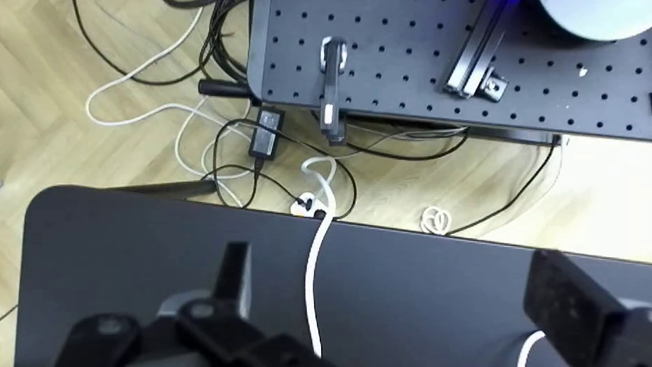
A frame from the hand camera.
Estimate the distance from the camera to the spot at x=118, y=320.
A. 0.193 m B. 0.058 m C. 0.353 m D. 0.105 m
D.

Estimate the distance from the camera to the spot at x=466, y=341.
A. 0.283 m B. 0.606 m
B.

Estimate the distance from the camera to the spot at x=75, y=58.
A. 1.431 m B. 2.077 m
A.

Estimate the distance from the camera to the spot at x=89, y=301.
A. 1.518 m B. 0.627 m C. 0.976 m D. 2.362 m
B.

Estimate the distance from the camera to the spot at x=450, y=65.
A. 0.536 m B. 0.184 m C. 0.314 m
A.

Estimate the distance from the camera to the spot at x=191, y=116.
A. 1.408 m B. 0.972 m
A.

